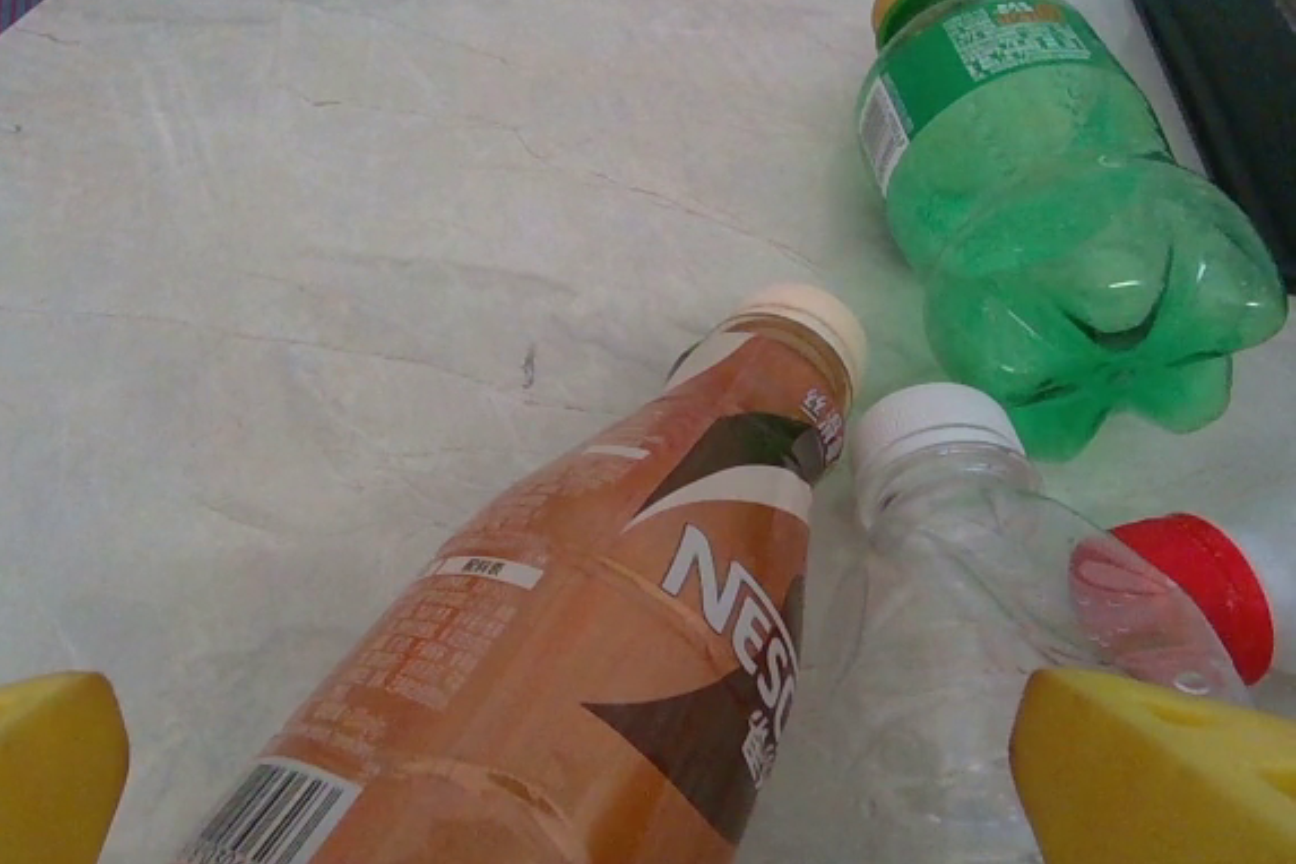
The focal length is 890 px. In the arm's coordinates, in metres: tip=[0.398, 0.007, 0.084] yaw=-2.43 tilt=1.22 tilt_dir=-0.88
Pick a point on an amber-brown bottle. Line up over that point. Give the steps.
Amber-brown bottle: at (595, 681)
Where the gripper would land: (564, 745)
Offset right in the image ≈ 0.004 m
Offset up in the image ≈ 0.008 m
Image right, in the arm's axes = (cos(yaw), sin(yaw)) = (cos(-2.43), sin(-2.43)) = (-0.757, -0.653)
Image up, in the arm's axes = (-sin(yaw), cos(yaw)) = (0.653, -0.757)
Move = offset right × image right + offset up × image up = 0.004 × (-0.757, -0.653) + 0.008 × (0.653, -0.757) = (0.002, -0.009) m
Target = tip + move = (0.398, 0.007) + (0.002, -0.009) = (0.400, -0.002) m
Distance to move = √(0.002² + (-0.009)²) = 0.009 m
Lined up before the move (within 0.02 m)? 0.009 < 0.02, so yes
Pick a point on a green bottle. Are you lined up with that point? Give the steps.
Green bottle: at (1037, 182)
Where the gripper would land: (564, 745)
Offset right in the image ≈ 0.098 m
Offset up in the image ≈ 0.115 m
Image right, in the arm's axes = (cos(yaw), sin(yaw)) = (cos(-2.43), sin(-2.43)) = (-0.757, -0.653)
Image up, in the arm's axes = (-sin(yaw), cos(yaw)) = (0.653, -0.757)
Move = offset right × image right + offset up × image up = 0.098 × (-0.757, -0.653) + 0.115 × (0.653, -0.757) = (0.001, -0.151) m
Target = tip + move = (0.398, 0.007) + (0.001, -0.151) = (0.399, -0.144) m
Distance to move = √(0.001² + (-0.151)²) = 0.151 m
Lined up (within 0.02 m)? 0.151 ≥ 0.02, so no
